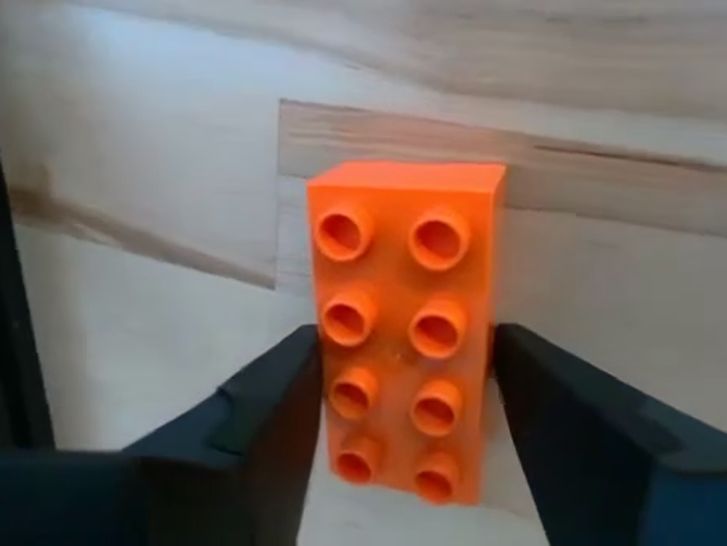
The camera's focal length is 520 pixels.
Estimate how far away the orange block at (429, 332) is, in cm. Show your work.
True size ≈ 2.9 cm
Opposite edges: (321, 330), (490, 334)
Size in the image = √((490 - 321)² + (334 - 330)²) = 169 px
Distance from the camera = focal length × true size / size in the image = 520 × 2.9 / 169 = 8.9 cm
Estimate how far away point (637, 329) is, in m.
0.10
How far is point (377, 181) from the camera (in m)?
0.09
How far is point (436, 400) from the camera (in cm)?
9.3
